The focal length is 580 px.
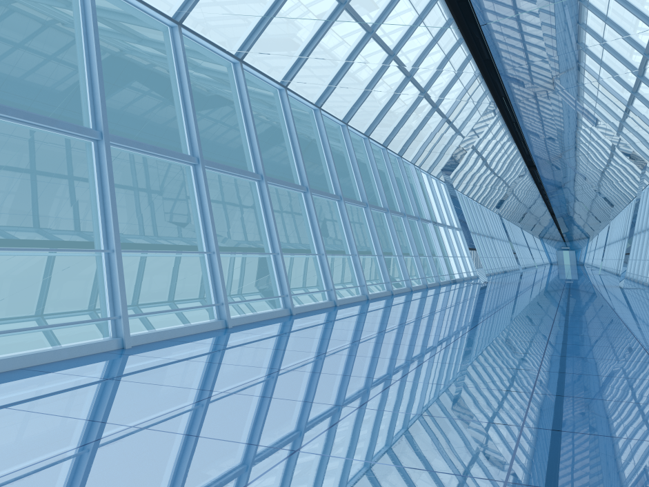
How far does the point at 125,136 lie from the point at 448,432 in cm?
4747

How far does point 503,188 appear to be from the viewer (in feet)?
87.0

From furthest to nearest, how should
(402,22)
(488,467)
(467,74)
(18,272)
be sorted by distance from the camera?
1. (18,272)
2. (467,74)
3. (402,22)
4. (488,467)

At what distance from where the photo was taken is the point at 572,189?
83.6 ft

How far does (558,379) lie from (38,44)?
56.5m

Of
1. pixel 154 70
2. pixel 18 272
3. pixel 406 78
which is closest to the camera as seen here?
pixel 406 78

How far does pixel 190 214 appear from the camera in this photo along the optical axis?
41.7 m

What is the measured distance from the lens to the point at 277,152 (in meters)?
37.1

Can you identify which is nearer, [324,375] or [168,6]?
[324,375]

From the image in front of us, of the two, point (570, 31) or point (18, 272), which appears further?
point (18, 272)

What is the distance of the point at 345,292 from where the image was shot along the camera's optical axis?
31024 millimetres

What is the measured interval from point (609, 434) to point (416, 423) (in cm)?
107

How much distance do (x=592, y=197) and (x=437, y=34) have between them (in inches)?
1052

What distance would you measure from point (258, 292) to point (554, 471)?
33.3 meters

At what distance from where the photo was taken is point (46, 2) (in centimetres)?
5053

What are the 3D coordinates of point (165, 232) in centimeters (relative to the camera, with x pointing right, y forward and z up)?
(-1132, 4325, 88)

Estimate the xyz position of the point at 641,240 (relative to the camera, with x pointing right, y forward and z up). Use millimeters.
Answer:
(11058, 21212, 137)

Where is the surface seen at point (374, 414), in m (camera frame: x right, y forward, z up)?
(0.31, 4.09, -1.00)

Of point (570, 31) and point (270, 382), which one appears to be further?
point (570, 31)

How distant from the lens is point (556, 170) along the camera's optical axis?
19080mm

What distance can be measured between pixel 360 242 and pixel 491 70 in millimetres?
22948

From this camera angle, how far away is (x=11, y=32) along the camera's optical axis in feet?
167

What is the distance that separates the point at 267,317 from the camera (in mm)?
9484
